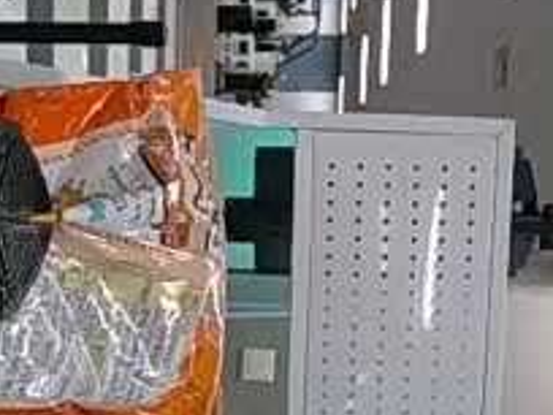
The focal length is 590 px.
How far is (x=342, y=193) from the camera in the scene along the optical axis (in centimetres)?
53.7

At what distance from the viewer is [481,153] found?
538mm

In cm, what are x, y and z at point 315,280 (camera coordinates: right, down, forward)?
(3.5, 6.8, 54.3)

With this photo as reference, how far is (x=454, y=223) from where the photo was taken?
542mm

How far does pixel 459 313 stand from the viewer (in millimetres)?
548

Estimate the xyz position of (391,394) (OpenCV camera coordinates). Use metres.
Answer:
(0.107, 0.175, 0.549)

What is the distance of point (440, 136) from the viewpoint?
1.754 ft

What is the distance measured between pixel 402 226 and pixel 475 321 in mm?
112

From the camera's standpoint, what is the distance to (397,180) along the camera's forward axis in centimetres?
53.7

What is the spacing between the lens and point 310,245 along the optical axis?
0.54 meters

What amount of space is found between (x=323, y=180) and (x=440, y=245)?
122 mm

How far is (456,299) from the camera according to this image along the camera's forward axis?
0.55m
